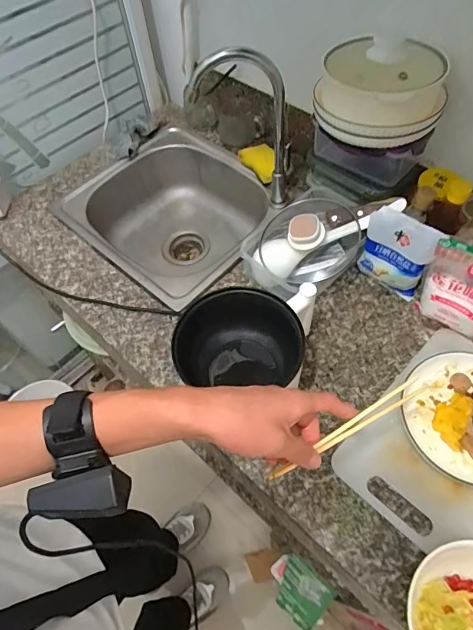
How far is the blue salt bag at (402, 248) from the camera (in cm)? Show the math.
Edges: (413, 218), (378, 280)
Actual span ≈ 11.5 cm
Span in pixels = √((413 − 378)² + (280 − 218)²) = 71 px
Focal length ≈ 430 px
Depth = focal length × actual span / span in pixels = 430 × 11.5 / 71 = 69.6 cm
